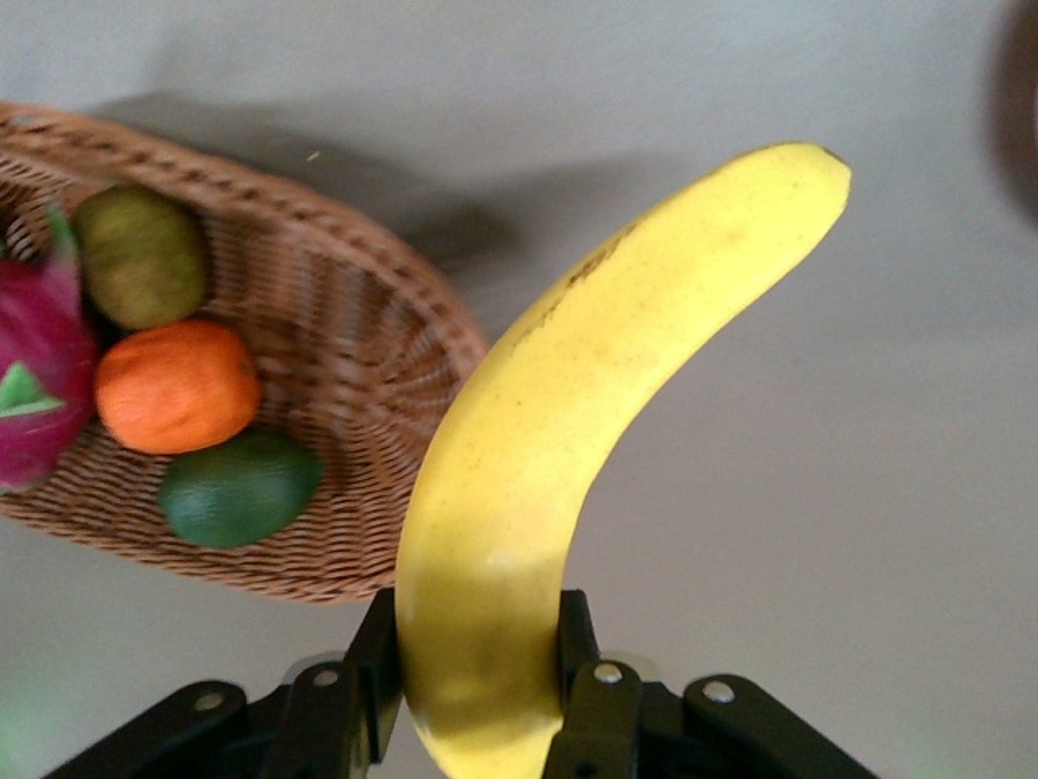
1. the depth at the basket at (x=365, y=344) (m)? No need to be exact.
0.35 m
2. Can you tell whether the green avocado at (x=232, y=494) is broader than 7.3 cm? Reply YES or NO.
NO
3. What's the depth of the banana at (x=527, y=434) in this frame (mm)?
123 mm
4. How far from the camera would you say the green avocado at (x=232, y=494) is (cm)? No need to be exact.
35 cm
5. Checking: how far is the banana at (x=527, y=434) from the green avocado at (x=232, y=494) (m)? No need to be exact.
0.28 m
